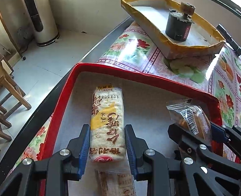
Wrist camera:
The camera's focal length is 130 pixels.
Which has the lower depth value, the long yellow-and-white rice cracker pack at 107,120 or point 17,111?
A: point 17,111
B: the long yellow-and-white rice cracker pack at 107,120
B
Given 11 inches, is the red-rimmed tray at 142,75 nearer the camera than that?
A: No
B: Yes
B
i need the depth for the cake at 190,118
A: 4.9 inches
B: 15.7 inches
C: 8.8 inches
A
Estimate the camera's range to point 135,18.
A: 3.2 inches
B: 11.3 inches
C: 6.1 inches
B
I'm checking: point 74,163 further than 5.9 inches from the camera?
A: No
B: Yes
A
Distance between the cake at 190,118 and the red-rimmed tray at 142,75 please
A: 5.6 inches
B: 0.8 inches
C: 2.9 inches
D: 1.5 inches
C
